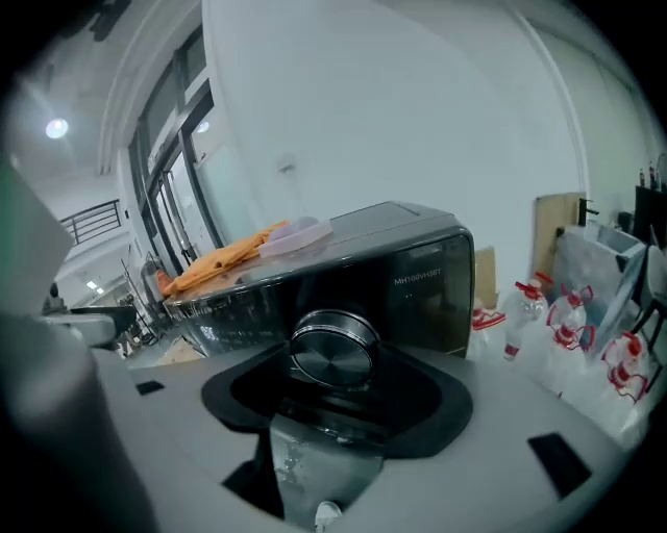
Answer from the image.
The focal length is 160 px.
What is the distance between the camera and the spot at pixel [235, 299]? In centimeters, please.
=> around 12.9 centimeters
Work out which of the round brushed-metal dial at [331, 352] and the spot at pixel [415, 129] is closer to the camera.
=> the round brushed-metal dial at [331, 352]
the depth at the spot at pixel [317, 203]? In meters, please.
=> around 0.842 meters
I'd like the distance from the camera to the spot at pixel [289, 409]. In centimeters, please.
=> around 16.2 centimeters
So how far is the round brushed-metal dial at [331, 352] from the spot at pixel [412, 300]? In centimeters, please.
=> around 6.2 centimeters
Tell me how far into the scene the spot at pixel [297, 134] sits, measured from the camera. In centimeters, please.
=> around 70.0 centimeters
